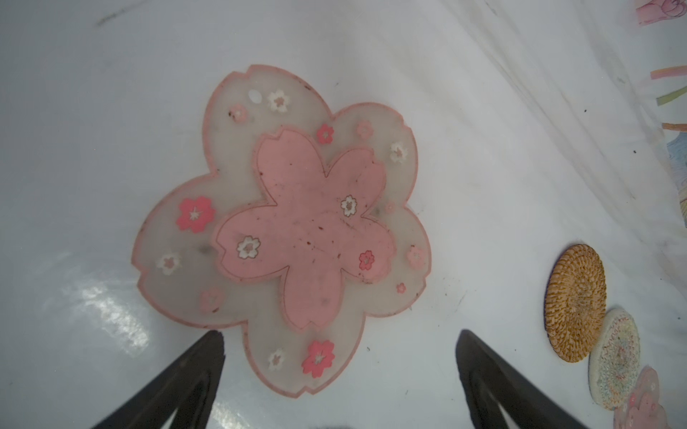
- Please work out how wide the pink flower coaster at pixel column 284, row 246 is. Tell me briefly.
- About 14 centimetres.
- Which is the more distant of the beige woven coaster at pixel column 576, row 291 and the pink flower coaster at pixel column 284, row 246? Answer in a sentence.
- The beige woven coaster sits farther back.
